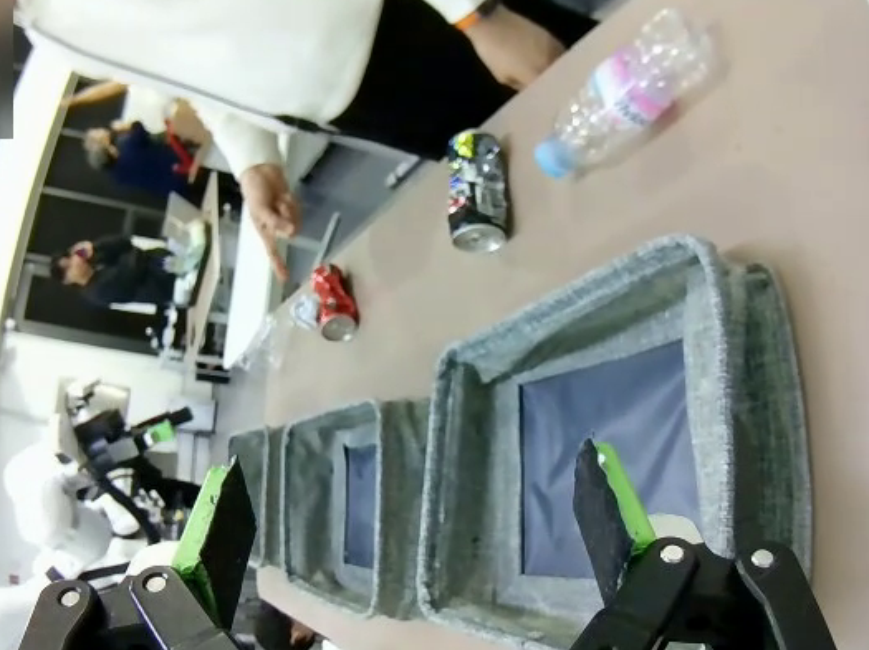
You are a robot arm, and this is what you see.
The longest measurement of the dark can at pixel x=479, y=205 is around twelve centimetres.
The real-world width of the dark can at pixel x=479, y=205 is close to six centimetres.
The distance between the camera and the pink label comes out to thirty-eight centimetres.
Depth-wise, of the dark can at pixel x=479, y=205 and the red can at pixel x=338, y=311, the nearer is the dark can.
